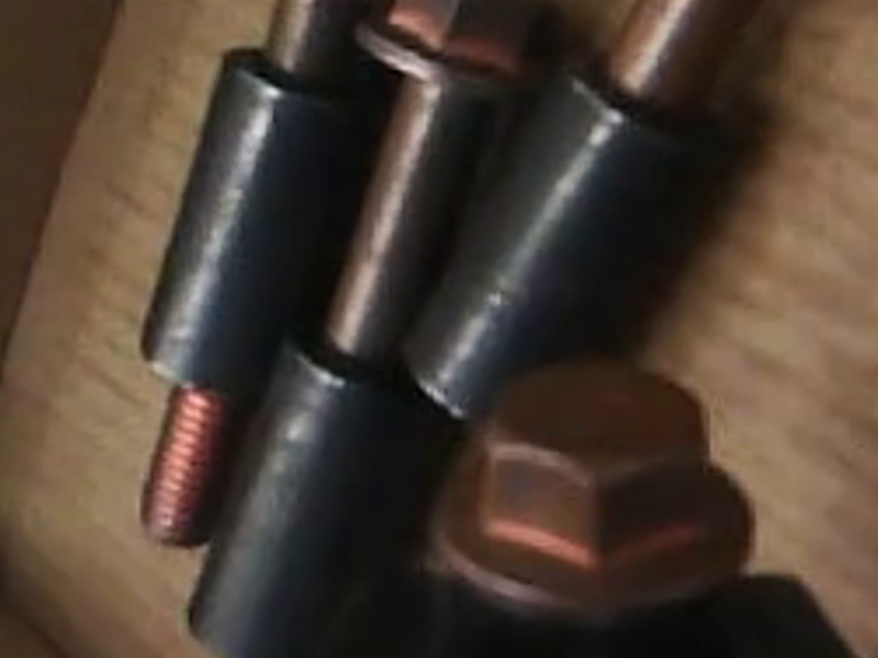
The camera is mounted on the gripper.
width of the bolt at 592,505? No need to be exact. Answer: 2 centimetres
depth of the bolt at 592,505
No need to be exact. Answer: 10 centimetres
